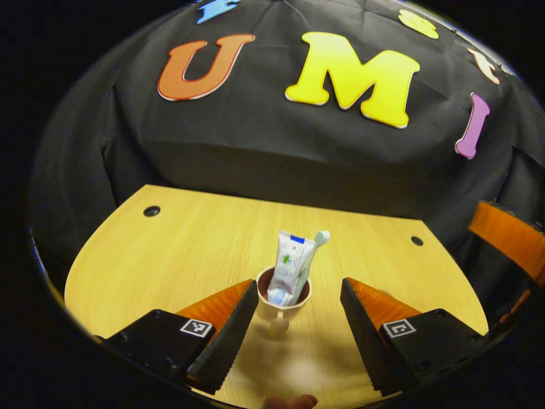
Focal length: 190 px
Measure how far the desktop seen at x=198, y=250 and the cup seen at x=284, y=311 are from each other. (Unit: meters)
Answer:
0.223 meters
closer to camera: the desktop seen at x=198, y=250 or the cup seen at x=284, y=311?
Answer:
the cup
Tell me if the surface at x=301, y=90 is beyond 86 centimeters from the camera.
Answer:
nope
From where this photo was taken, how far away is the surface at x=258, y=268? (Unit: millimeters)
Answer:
311 millimeters
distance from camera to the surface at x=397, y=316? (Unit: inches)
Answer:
2.6 inches
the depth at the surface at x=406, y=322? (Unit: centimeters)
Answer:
5.1 centimeters
